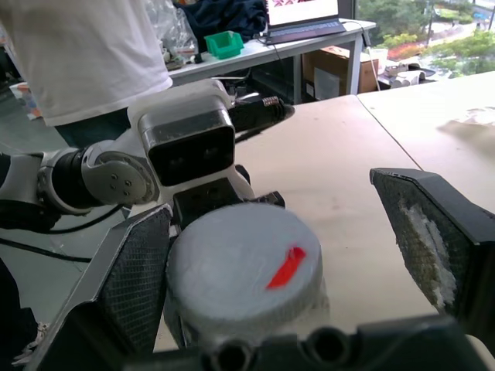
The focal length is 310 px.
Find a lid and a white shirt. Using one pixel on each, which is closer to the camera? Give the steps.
Lid: at (244, 267), depth ≈ 8.5 cm
White shirt: at (93, 46), depth ≈ 83.2 cm
Depths: 8.5 < 83.2
Closer: lid
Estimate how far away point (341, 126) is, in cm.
53.7
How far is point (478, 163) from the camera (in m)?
0.395
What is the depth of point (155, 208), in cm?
9.6
